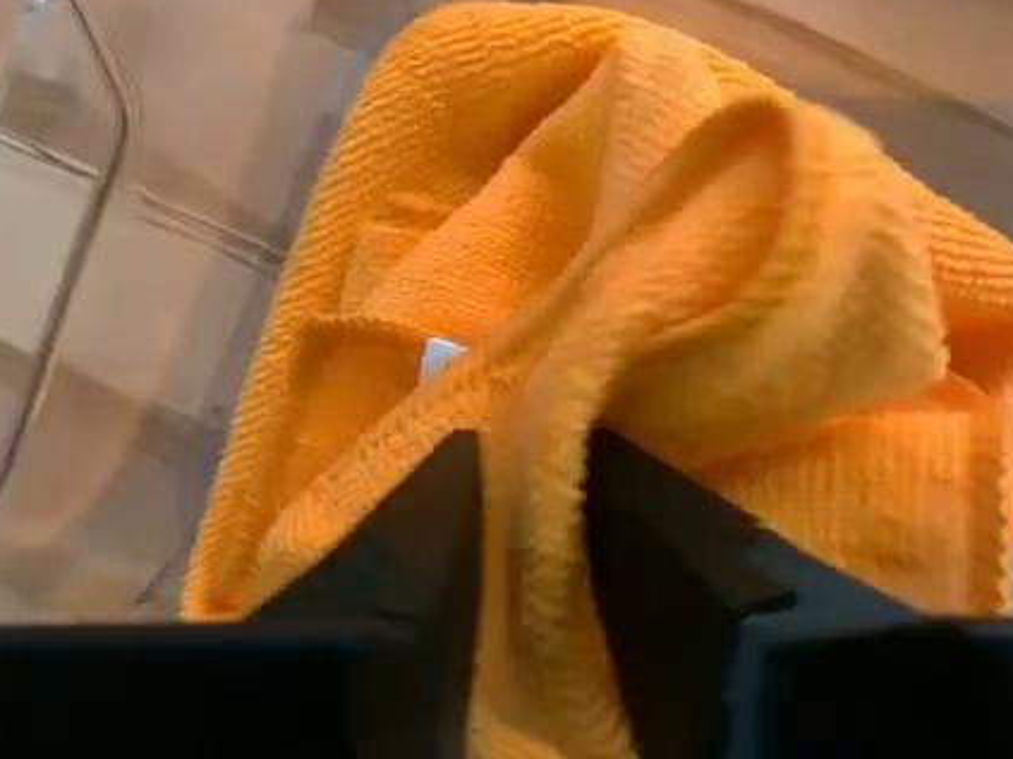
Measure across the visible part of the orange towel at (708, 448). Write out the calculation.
Actual size: about 12.7 cm
Edges: (281, 278), (1011, 569)
Apparent size = sqrt((1011 - 281)^2 + (569 - 278)^2) = 786 px
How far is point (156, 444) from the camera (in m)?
0.178
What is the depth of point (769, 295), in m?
0.091
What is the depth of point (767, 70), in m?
0.165
